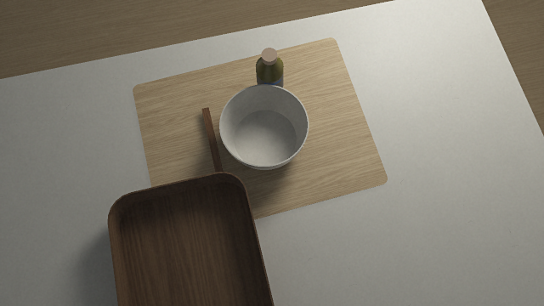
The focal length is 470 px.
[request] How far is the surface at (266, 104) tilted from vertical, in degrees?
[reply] 20
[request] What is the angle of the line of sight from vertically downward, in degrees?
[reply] 20
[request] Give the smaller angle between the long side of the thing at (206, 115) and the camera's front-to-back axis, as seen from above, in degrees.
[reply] 12
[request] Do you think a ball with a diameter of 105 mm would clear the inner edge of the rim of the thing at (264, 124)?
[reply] Yes.
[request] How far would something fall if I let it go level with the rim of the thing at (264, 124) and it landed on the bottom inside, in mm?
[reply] 74
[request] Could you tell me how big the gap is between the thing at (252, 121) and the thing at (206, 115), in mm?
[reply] 26
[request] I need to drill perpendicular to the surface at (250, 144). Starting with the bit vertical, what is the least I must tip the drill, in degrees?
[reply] 0
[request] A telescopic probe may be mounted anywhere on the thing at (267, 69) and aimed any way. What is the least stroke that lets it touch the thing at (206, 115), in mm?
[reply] 110
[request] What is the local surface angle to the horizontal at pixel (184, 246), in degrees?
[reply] 0
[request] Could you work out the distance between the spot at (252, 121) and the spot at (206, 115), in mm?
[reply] 98
